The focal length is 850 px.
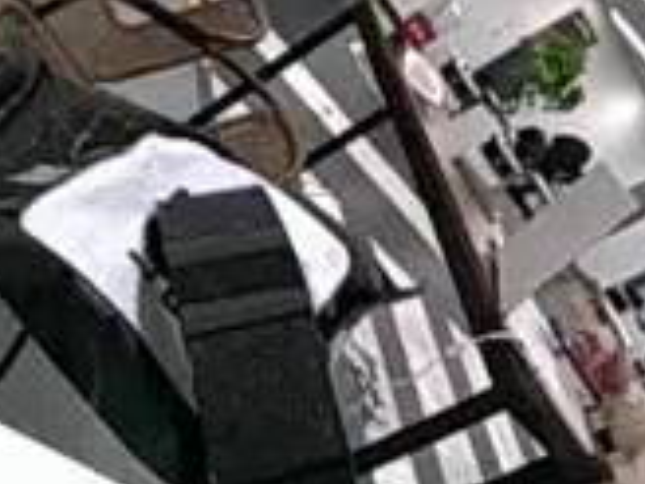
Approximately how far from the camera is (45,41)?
1662mm

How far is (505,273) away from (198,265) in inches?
49.87

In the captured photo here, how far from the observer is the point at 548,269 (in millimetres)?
1276

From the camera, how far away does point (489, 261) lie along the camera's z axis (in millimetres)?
1472

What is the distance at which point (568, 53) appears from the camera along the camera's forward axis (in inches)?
373.44

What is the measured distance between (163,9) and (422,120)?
0.566 metres

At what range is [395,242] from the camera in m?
5.377

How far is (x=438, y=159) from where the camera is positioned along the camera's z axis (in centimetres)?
161.9

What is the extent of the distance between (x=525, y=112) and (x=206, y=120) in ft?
25.471

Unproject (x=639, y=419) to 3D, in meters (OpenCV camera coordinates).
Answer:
(0.511, 0.288, 1.460)

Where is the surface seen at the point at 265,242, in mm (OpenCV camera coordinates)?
(-12, 0, 175)

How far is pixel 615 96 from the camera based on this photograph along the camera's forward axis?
379.44 inches

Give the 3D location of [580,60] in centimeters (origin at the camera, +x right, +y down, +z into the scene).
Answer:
(279.6, -200.0, 957.4)

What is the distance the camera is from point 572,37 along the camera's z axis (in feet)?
31.143

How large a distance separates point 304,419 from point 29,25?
1.641 m

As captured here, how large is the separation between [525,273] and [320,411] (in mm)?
1205

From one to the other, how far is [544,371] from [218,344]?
1214mm

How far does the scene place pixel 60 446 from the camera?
69.64 inches
